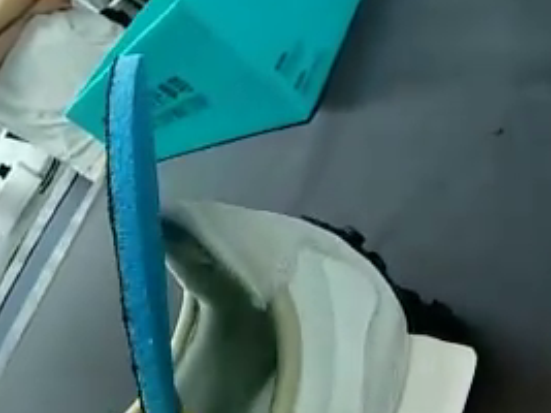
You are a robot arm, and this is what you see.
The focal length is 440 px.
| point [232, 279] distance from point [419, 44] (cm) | 26 |
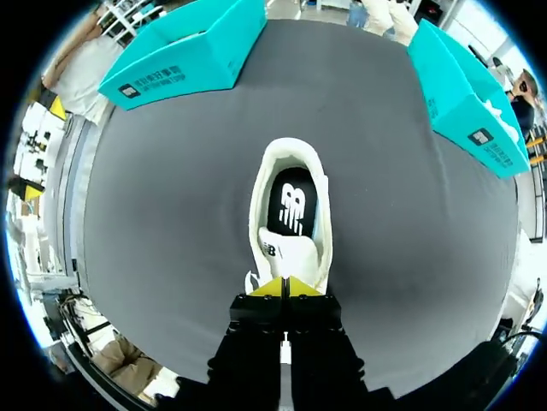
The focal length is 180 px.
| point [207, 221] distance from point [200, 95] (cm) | 25 |
